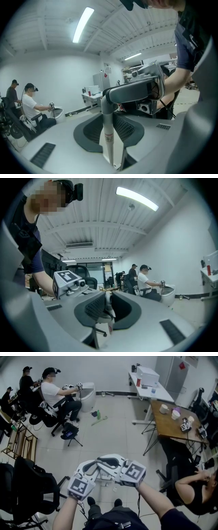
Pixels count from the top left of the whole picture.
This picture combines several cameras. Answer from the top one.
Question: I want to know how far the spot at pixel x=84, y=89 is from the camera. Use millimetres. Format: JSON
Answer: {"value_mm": 2115}

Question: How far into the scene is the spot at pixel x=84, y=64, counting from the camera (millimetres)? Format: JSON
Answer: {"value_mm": 2167}

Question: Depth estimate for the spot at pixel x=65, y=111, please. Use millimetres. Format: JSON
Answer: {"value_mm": 1517}

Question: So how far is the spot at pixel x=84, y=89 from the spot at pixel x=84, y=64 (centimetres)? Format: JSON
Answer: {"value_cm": 113.7}

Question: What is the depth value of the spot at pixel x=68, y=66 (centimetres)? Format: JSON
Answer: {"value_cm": 170.9}

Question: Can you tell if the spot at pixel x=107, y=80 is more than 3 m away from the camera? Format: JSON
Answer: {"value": false}

